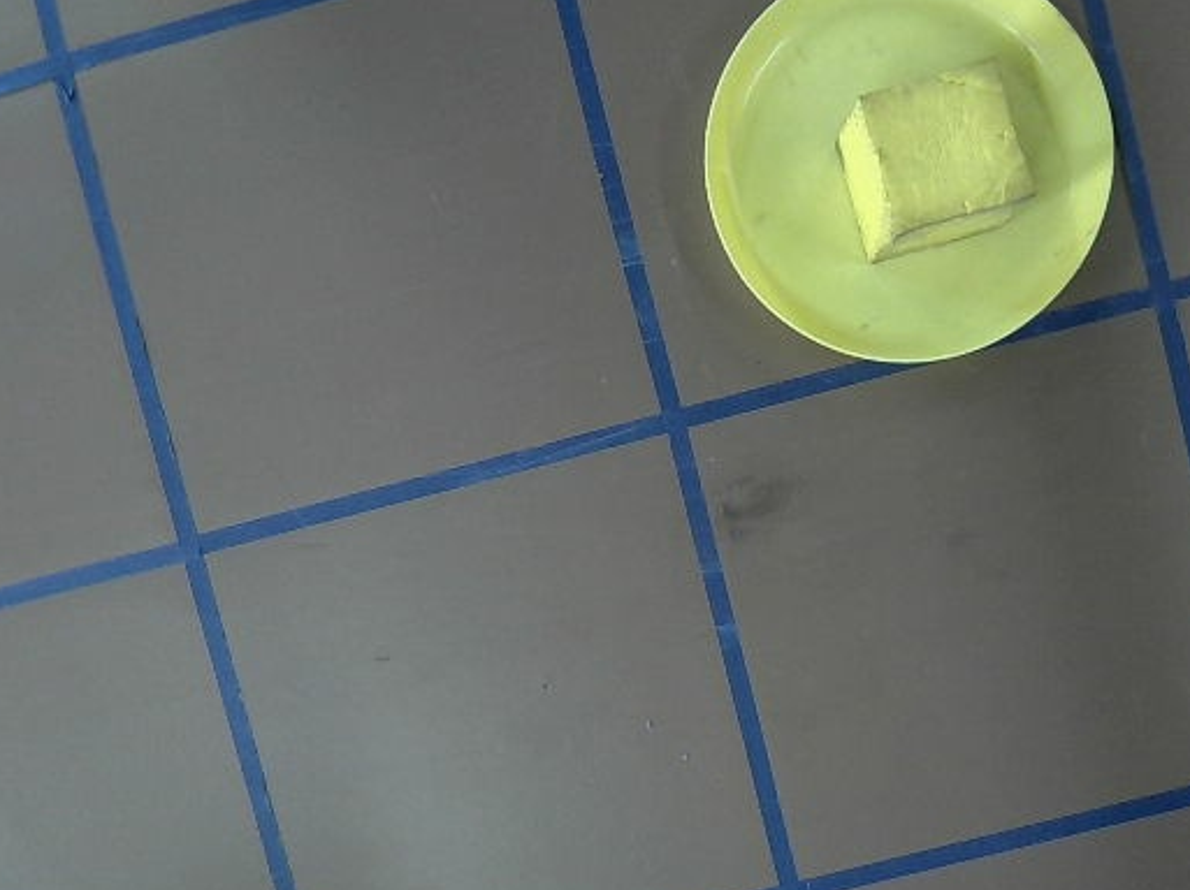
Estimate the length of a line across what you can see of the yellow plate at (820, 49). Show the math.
True size: about 18.2 cm
Edges: (706, 177), (1109, 177)
Size in the image = 1109 - 706 = 403 px
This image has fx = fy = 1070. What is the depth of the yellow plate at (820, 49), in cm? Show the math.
Distance = focal length * true size / size in the image = 1070 * 18.2 / 403 = 48.3 cm
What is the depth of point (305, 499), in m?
0.518
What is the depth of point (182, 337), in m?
0.514
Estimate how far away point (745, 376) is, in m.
0.509
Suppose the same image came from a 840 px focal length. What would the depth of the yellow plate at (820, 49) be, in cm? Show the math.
Distance = focal length * true size / size in the image = 840 * 18.2 / 403 = 37.9 cm
